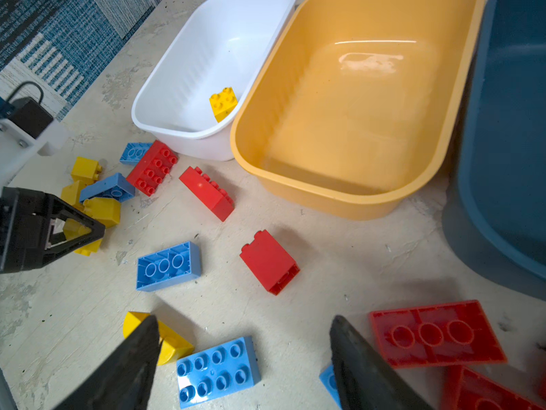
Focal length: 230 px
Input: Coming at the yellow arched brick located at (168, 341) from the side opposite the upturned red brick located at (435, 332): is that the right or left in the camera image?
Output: left
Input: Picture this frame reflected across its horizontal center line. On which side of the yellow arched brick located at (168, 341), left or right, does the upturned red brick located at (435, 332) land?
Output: right
